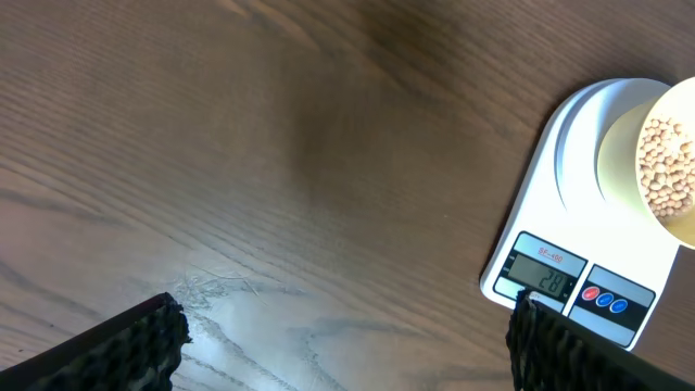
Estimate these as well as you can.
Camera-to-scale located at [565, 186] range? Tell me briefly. Close to 278 millimeters.
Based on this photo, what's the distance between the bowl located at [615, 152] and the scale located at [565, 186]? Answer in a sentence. I get 41 millimeters.
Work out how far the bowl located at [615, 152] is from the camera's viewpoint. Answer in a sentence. It's roughly 250 millimeters from the lens.
